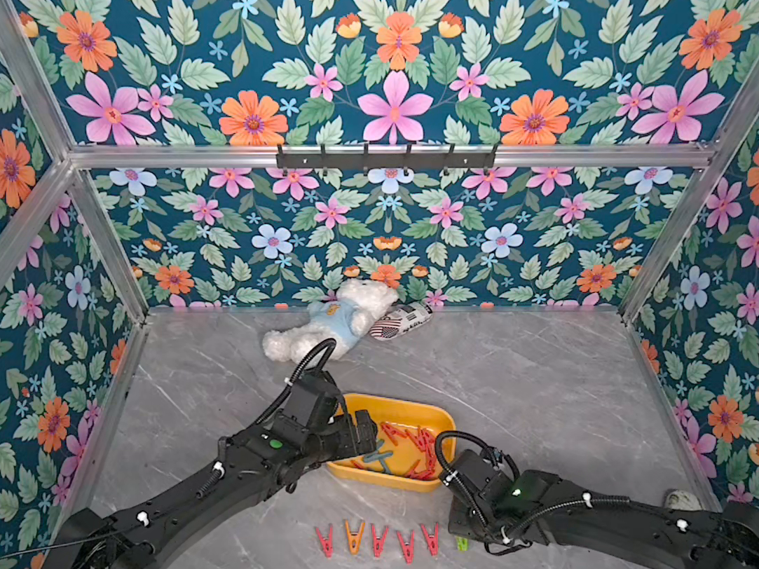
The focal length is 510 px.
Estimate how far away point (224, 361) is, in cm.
113.6
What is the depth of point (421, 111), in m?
0.90
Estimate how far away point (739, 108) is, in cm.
87.5
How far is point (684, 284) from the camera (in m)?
1.07
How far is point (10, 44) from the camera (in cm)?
79.2
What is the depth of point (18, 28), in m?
0.79
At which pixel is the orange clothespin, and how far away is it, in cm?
(354, 537), 87.4 cm
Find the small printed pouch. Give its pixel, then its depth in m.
(399, 320), 1.162 m
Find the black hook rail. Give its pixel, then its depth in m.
(366, 160), 0.939 m
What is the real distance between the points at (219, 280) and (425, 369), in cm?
51.9
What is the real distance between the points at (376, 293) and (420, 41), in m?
0.48
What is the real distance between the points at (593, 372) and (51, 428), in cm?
109.4
